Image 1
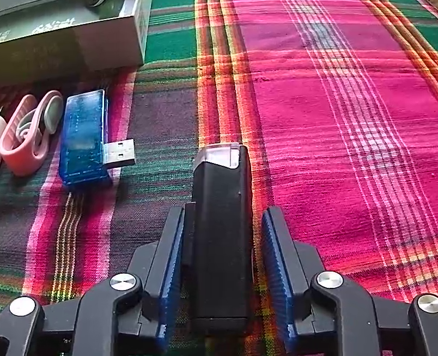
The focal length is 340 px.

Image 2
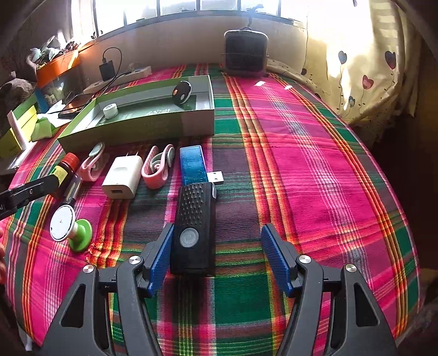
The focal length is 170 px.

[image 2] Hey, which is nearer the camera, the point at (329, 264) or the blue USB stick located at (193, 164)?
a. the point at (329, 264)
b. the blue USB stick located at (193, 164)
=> a.
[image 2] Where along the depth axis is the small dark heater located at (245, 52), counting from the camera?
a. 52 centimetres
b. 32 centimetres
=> b.
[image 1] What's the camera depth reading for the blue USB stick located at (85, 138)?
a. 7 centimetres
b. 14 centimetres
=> b.
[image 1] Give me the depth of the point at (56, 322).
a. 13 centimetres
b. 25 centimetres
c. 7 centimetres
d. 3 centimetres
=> c.
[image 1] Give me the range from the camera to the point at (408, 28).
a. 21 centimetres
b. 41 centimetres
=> a.
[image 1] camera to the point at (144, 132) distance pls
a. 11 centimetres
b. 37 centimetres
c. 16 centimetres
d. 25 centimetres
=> c.
